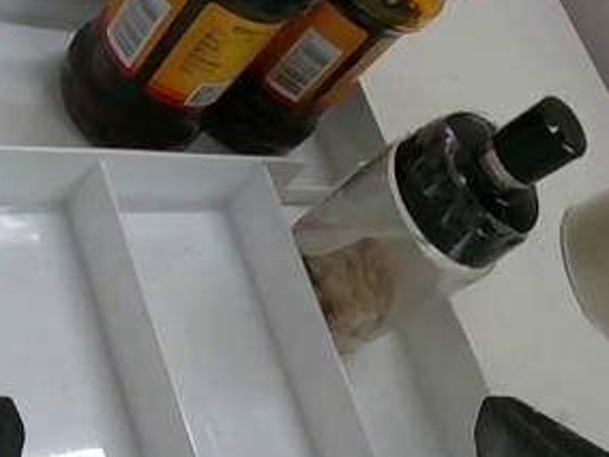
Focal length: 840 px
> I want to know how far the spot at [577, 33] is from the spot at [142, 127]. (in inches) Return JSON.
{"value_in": 24.5}
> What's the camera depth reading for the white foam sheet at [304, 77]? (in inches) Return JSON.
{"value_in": null}
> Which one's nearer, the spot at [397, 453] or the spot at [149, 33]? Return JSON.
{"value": "spot at [149, 33]"}
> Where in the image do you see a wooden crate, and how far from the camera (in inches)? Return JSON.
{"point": null, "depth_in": null}
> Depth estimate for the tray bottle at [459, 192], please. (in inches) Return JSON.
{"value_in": 12.0}
